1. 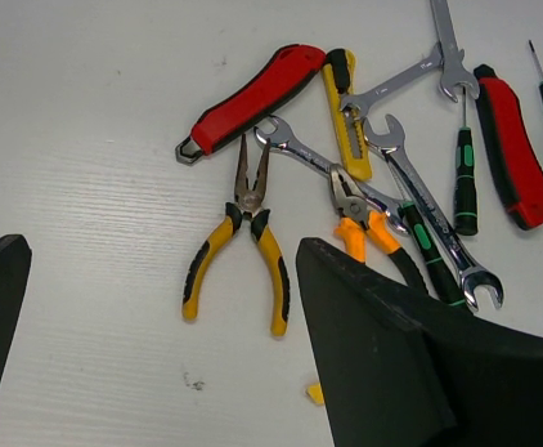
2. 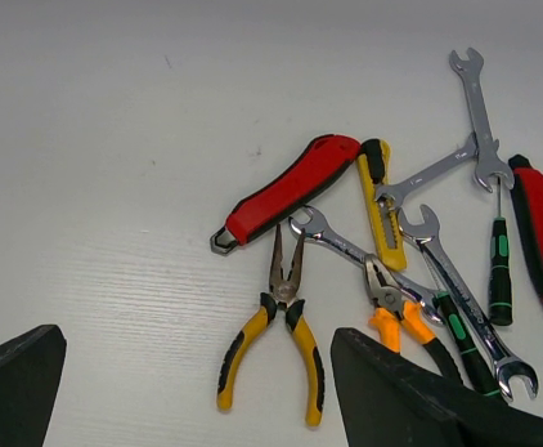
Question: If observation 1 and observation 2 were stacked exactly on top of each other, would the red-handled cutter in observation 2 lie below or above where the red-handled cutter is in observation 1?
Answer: below

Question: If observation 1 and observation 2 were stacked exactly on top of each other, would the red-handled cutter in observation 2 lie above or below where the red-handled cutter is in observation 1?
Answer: below

